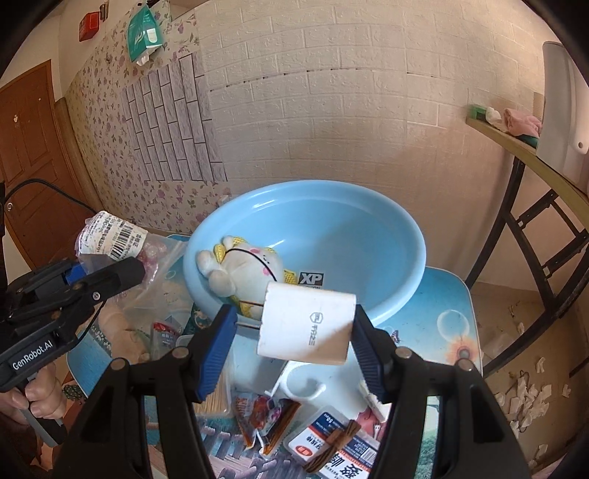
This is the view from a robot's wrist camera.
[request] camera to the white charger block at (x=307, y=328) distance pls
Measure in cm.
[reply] 10.0 cm.
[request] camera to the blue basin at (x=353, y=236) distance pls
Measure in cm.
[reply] 31.1 cm.
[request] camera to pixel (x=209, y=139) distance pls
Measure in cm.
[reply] 80.2 cm.
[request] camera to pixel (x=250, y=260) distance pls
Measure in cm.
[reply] 24.2 cm.
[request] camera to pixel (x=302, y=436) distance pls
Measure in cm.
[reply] 12.9 cm.
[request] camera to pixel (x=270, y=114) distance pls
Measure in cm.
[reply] 66.2 cm.
